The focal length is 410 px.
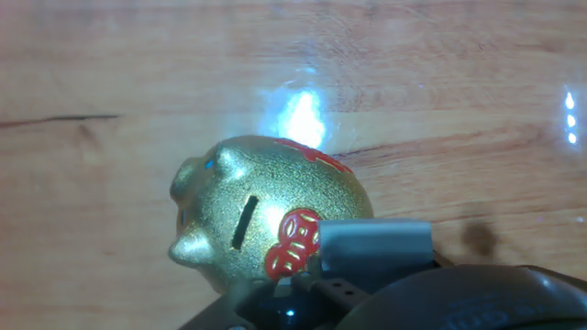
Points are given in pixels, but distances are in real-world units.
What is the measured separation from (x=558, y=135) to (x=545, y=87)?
0.149ft

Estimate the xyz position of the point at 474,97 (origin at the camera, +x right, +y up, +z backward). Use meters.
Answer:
(0.162, 0.064, -0.385)

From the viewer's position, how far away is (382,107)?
1.271ft

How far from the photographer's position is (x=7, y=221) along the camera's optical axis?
15.56 inches

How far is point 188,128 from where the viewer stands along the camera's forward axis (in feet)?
1.289

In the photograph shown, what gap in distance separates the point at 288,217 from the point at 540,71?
28.4 cm

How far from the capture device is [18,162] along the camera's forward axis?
15.62 inches

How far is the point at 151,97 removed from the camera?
0.395 metres

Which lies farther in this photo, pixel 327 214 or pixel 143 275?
pixel 143 275

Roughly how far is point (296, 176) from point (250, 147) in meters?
0.040

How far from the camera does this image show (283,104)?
15.38 inches

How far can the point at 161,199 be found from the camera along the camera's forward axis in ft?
1.284

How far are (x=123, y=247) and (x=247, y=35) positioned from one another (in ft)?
0.761

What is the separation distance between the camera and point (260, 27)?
394 millimetres

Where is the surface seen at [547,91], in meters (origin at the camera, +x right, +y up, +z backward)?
(0.228, 0.069, -0.383)

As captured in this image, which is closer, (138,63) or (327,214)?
(327,214)

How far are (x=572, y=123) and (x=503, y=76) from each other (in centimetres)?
7.5

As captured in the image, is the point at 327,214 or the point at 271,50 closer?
the point at 327,214

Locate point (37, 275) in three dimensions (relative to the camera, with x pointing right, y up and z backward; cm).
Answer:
(-24.8, -10.3, -39.3)

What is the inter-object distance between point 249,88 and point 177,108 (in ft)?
0.234

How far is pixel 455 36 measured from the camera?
38.7cm
